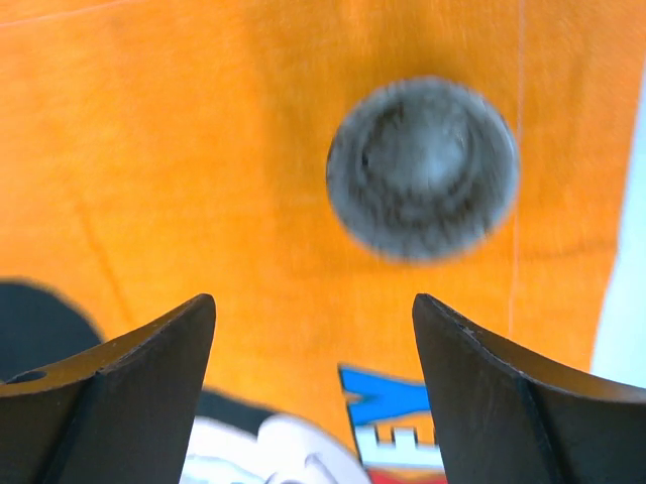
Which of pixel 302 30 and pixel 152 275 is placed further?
pixel 152 275

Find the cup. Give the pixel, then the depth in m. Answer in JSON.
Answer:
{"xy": [422, 166], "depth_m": 0.188}

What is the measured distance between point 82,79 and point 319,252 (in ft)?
0.498

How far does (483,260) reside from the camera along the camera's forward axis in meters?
0.204

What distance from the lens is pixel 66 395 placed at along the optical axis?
6.2cm

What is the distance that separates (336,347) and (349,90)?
15.0 centimetres

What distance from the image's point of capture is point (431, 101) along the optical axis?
175 mm

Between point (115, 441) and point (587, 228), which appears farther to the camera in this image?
point (587, 228)

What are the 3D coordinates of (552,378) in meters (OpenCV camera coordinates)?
(0.043, 0.025, 0.073)

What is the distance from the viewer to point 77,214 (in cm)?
23.8

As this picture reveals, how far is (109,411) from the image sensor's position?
7.4cm

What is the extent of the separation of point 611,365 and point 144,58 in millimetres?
294

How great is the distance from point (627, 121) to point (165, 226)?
0.234m

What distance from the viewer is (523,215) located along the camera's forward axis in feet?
0.623

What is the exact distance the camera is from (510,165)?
0.176 m

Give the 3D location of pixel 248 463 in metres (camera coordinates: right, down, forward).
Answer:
(-0.060, 0.177, 0.319)

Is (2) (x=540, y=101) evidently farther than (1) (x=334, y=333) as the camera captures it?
No

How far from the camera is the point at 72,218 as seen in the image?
240 mm
